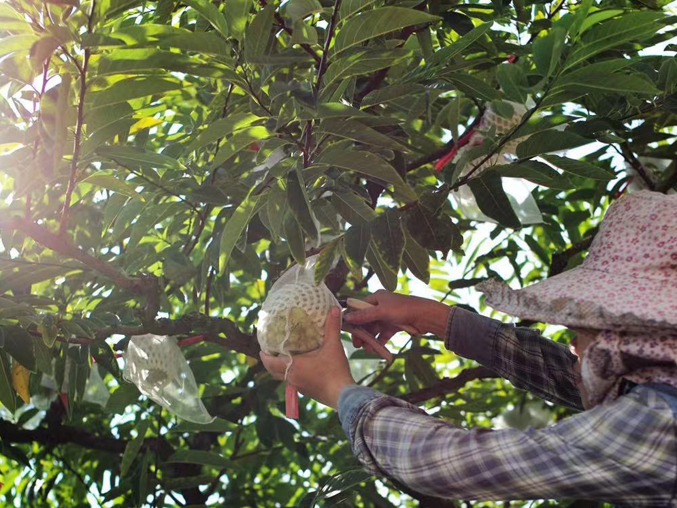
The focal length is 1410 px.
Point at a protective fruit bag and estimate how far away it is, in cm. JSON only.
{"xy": [294, 320], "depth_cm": 168.7}
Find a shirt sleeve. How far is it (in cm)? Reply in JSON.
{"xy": [521, 457], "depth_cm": 146.4}
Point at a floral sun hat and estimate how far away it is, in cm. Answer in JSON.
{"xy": [663, 274], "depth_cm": 155.8}
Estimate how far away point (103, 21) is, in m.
1.54
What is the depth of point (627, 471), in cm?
143.3
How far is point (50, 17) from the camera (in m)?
1.51
